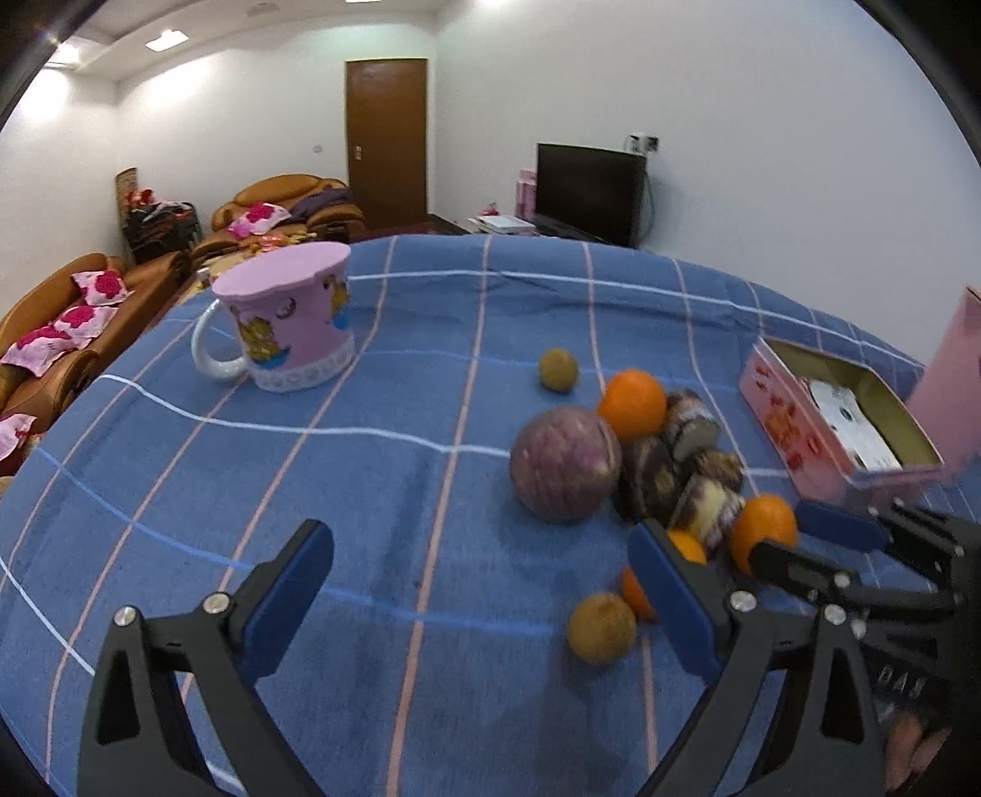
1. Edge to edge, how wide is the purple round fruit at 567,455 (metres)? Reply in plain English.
Close to 0.044 meters.
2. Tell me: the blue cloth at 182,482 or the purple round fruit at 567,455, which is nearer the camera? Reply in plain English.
It's the purple round fruit.
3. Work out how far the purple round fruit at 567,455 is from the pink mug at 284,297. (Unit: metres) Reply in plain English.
~0.180 meters
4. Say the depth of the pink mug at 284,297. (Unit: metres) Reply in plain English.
About 0.193 meters.
